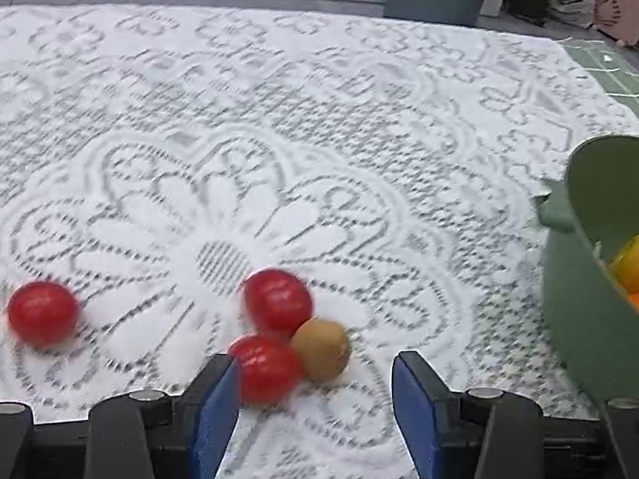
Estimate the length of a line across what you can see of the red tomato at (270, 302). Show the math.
Real size ≈ 3.0 cm
Endpoints: (244, 302), (312, 302)
Size in the image = 312 - 244 = 68 px
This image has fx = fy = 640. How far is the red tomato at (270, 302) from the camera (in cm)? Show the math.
Distance from the camera = focal length * real size / size in the image = 640 * 3.0 / 68 = 28.2 cm
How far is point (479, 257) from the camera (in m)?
0.364
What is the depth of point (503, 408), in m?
0.099
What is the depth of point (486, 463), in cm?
8.0
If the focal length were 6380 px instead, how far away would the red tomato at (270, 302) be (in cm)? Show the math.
Distance from the camera = focal length * real size / size in the image = 6380 * 3.0 / 68 = 281.5 cm
